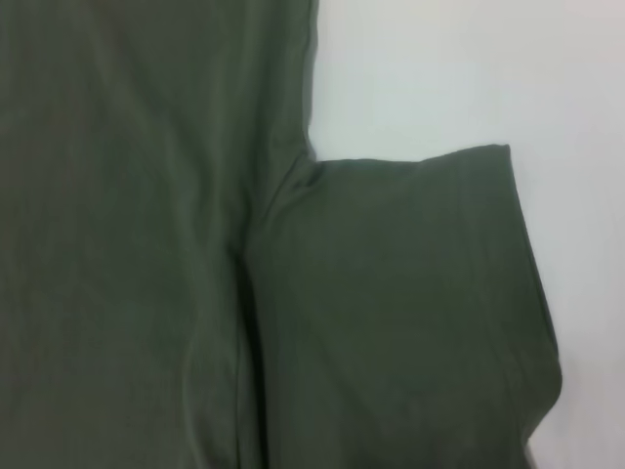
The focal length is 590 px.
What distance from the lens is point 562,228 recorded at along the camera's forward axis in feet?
0.761

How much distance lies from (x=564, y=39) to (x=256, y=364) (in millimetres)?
192

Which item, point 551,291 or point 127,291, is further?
point 127,291

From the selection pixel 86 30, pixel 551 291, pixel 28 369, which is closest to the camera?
pixel 551 291

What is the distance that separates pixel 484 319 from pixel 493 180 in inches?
2.34

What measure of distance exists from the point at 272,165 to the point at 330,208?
35 millimetres

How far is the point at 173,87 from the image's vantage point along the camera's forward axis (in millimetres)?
313

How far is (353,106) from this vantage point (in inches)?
11.02

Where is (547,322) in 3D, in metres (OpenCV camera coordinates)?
(0.087, 0.033, 0.225)

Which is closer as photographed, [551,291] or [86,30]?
[551,291]

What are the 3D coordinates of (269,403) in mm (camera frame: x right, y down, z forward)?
(-20, 67, 239)

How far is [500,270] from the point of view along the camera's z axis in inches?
9.24

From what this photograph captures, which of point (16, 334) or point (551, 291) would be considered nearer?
point (551, 291)

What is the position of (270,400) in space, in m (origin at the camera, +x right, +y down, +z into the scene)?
(-0.019, 0.066, 0.239)

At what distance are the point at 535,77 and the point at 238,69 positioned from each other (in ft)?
0.462

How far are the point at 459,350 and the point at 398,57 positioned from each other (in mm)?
141

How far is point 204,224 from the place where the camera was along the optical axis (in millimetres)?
270

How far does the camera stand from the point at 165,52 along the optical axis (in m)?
0.324

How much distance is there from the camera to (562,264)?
8.97 inches

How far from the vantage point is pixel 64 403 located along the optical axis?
264 millimetres

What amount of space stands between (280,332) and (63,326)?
10.7cm

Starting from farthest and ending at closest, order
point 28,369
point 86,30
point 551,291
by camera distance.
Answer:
point 86,30 > point 28,369 > point 551,291

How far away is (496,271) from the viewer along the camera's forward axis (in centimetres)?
23.5
